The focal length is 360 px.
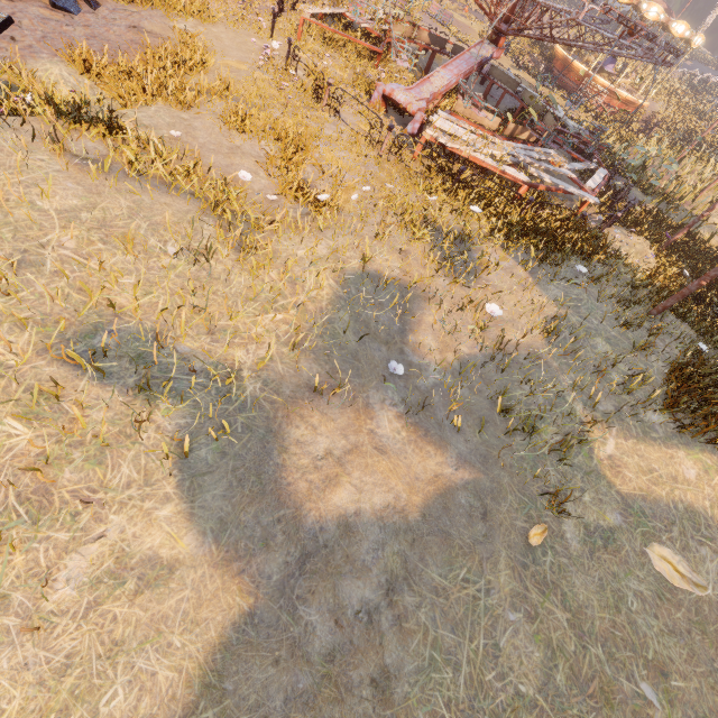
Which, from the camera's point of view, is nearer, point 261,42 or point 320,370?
point 320,370

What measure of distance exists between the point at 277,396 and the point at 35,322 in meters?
2.43

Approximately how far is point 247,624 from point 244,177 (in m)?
6.31

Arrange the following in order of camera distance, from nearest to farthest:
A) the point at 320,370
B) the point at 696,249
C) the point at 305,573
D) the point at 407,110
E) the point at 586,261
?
the point at 305,573 < the point at 320,370 < the point at 586,261 < the point at 407,110 < the point at 696,249

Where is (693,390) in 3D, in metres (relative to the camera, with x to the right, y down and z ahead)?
(5.92, 0.57, 6.35)

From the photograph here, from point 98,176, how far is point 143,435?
12.5 ft

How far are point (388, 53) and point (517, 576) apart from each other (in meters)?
16.9

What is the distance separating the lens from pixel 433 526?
3932mm

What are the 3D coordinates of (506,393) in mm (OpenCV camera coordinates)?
(2254, 523, 5484)

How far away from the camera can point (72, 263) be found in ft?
12.8

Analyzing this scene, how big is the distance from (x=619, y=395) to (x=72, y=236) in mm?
8122

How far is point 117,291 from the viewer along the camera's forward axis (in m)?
4.04

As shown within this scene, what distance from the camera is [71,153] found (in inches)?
192

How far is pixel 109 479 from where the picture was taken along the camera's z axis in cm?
302

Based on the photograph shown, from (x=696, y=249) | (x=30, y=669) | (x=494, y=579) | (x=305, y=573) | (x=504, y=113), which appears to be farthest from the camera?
(x=504, y=113)

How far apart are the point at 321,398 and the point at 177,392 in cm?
161

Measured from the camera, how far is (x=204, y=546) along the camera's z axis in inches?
119

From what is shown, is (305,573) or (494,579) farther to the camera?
(494,579)

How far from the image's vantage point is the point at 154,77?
7332 mm

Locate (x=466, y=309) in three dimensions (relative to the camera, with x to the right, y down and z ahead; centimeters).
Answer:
(199, -93, 668)

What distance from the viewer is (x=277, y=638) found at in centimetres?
284

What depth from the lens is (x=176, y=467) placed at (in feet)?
10.8

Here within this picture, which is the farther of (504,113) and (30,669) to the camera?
(504,113)
